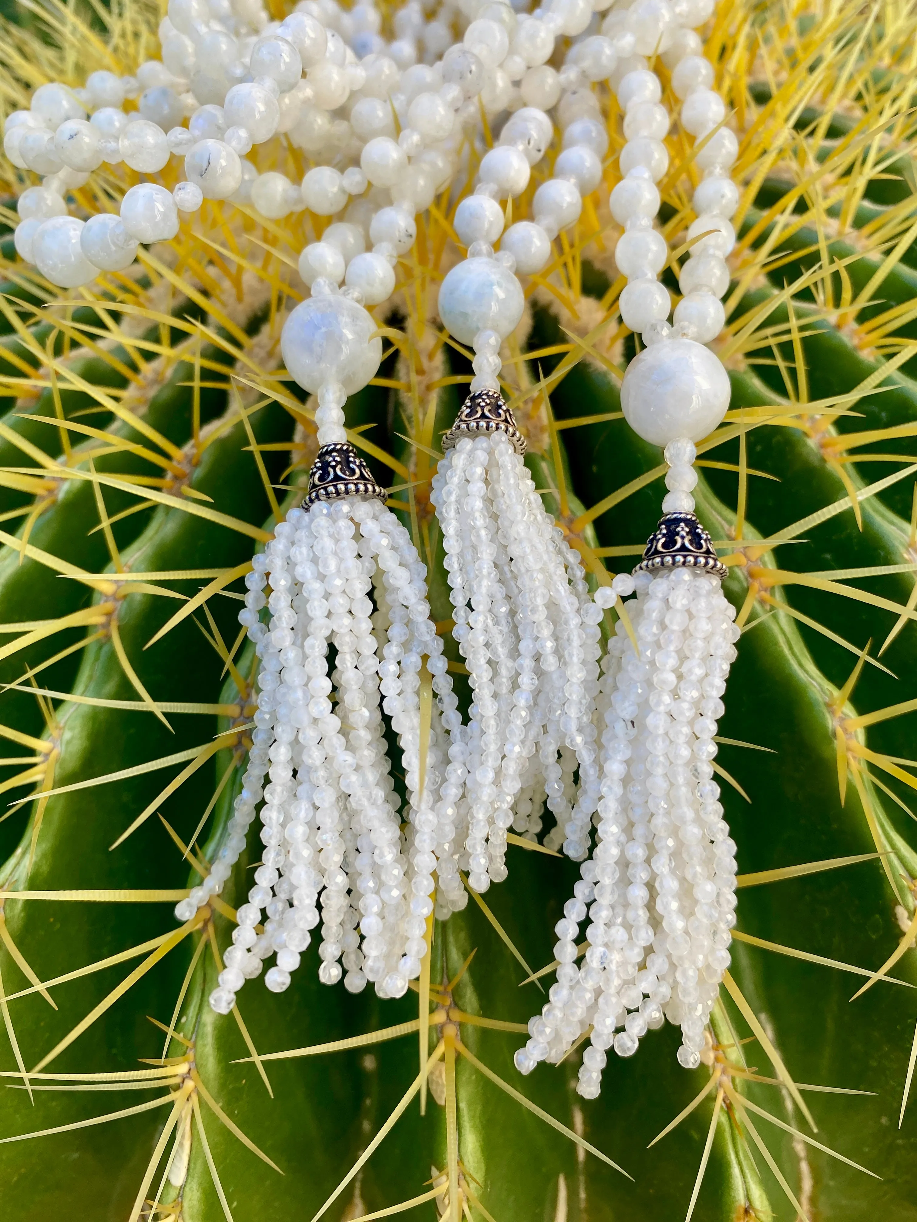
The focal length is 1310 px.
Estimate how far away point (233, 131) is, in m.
0.192
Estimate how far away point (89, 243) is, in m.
0.195
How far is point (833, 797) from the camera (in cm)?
17.8
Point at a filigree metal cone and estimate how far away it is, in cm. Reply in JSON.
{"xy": [680, 546], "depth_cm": 17.1}
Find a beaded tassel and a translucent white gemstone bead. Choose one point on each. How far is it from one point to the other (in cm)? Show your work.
Beaded tassel: pixel (652, 823), depth ≈ 16.6 cm
Translucent white gemstone bead: pixel (675, 391), depth ≈ 17.4 cm
Offset across the image ≈ 5.6 cm
Depth offset = 17.4 - 16.6 = 0.8 cm
Total distance = sqrt(offset across the image^2 + depth offset^2) = sqrt(5.6^2 + 0.8^2) = 5.7 cm
